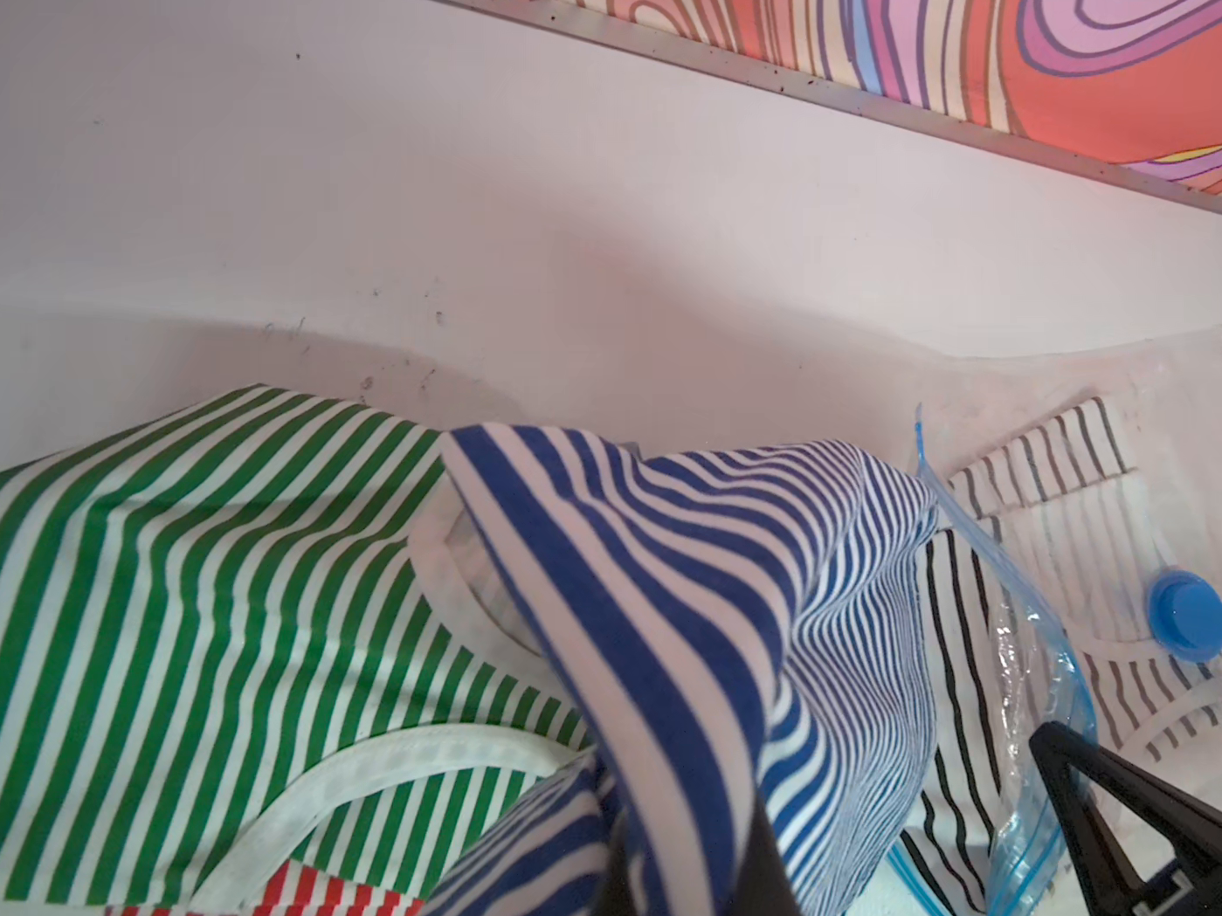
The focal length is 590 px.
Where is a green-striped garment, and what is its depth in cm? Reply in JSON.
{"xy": [182, 626], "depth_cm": 18.8}
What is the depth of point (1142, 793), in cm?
23.7
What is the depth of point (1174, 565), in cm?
40.5
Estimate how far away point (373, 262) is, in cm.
27.6
